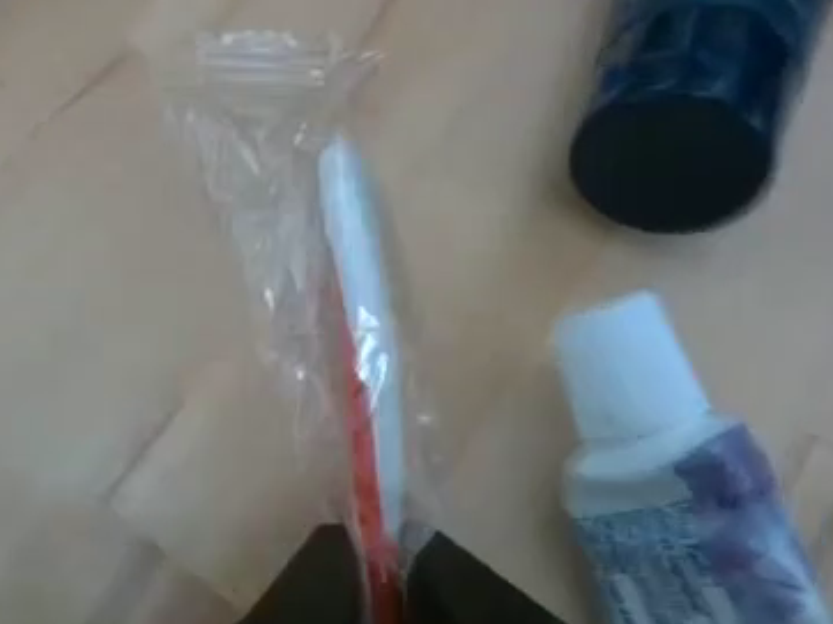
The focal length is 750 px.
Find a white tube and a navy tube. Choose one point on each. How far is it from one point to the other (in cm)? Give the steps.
White tube: at (682, 535), depth ≈ 9.6 cm
Navy tube: at (700, 97), depth ≈ 10.1 cm
Offset across the image ≈ 5.9 cm
Depth offset = 10.1 - 9.6 = 0.5 cm
Straight-line distance = sqrt(offset across the image^2 + depth offset^2) = sqrt(5.9^2 + 0.5^2) = 5.9 cm
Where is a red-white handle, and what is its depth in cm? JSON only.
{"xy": [341, 268], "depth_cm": 11.7}
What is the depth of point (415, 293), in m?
0.12
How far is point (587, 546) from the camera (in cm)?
10.3
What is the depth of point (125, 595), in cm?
10.9
